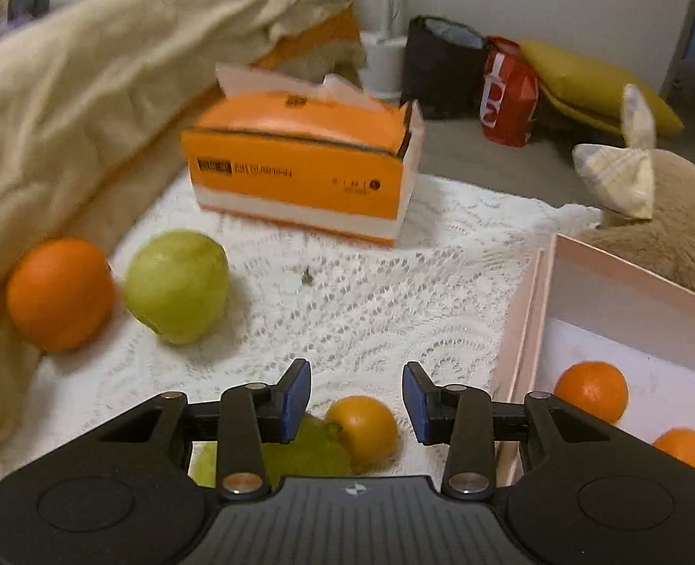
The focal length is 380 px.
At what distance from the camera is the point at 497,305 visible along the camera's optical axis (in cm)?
22.8

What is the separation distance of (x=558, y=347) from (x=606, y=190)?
99mm

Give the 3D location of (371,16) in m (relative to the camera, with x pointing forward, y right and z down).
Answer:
(1.333, 0.095, -1.112)

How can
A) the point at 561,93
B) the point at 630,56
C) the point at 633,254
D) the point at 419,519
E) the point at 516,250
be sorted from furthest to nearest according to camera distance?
the point at 630,56, the point at 561,93, the point at 516,250, the point at 633,254, the point at 419,519

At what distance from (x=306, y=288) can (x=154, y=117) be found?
0.687 ft

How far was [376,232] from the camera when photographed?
248mm

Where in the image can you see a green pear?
(308,452)

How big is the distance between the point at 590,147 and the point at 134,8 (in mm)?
395

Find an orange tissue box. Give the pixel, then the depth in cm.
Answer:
(300, 159), 22.1 cm

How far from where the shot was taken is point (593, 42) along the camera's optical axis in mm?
1120

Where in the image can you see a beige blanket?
(94, 102)

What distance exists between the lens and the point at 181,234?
0.20 m

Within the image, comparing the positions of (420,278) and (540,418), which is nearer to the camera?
(540,418)

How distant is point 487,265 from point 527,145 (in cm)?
128.6

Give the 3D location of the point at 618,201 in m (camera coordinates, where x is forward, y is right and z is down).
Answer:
(0.179, 0.157, -0.046)

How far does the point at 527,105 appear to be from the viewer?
3.715 ft

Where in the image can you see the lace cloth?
(352, 293)

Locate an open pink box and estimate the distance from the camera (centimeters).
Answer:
(609, 293), 18.1 centimeters

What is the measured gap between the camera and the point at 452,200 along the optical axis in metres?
0.29

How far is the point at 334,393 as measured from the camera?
0.644 feet

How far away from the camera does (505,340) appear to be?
0.658ft

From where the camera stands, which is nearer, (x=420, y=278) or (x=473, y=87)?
(x=420, y=278)
